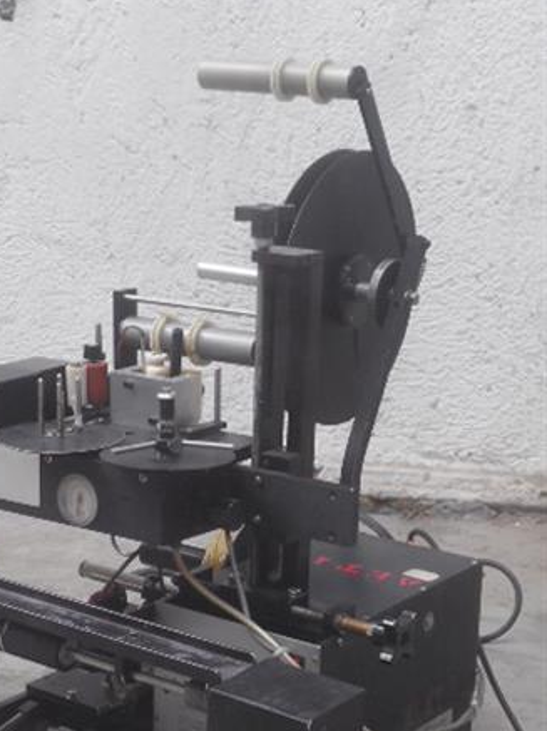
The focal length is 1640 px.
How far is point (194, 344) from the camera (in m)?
1.684
